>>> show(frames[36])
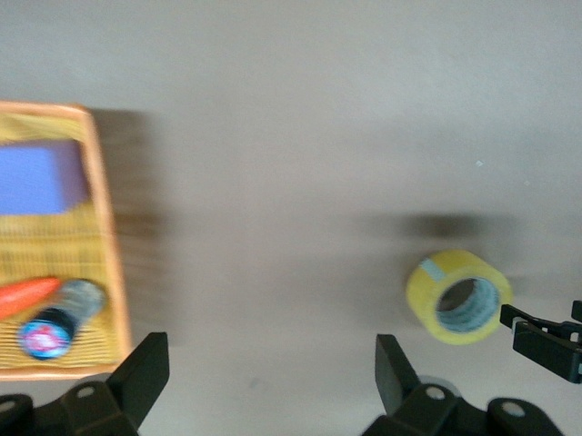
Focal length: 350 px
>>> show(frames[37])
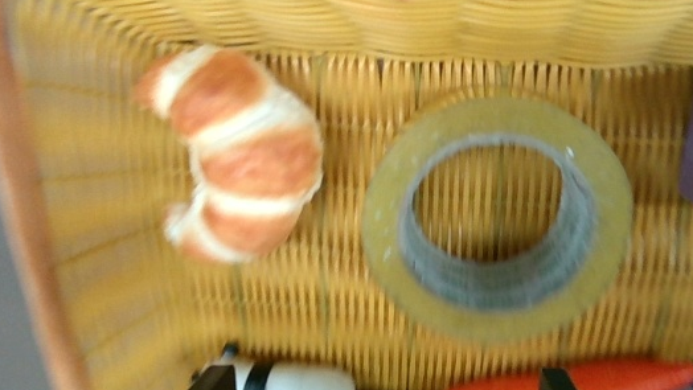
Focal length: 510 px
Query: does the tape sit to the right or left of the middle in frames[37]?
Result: Right
